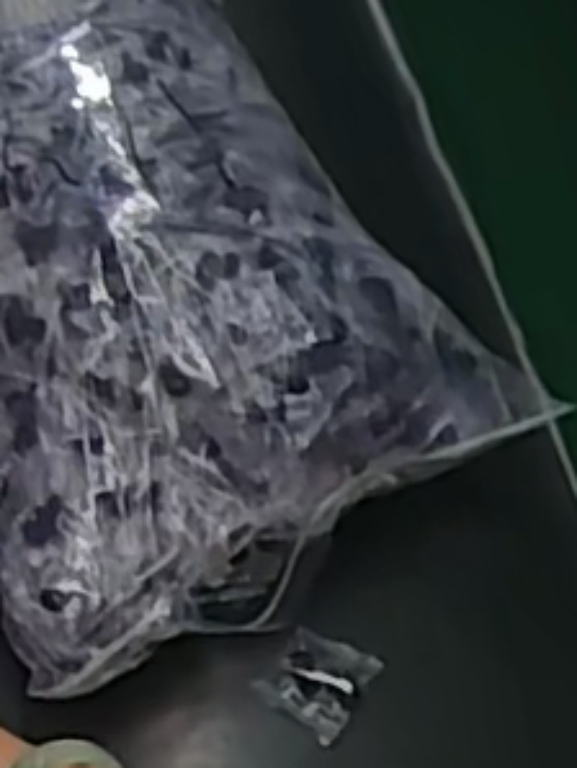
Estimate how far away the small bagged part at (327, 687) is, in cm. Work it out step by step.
Edge pixels: (381, 661), (318, 745)
Physical size ≈ 5.8 cm
Size in pixels = sqrt((381 - 318)^2 + (745 - 661)^2) = 105 px
Focal length ≈ 1460 px
Depth = focal length * physical size / size in pixels = 1460 * 5.8 / 105 = 80.6 cm
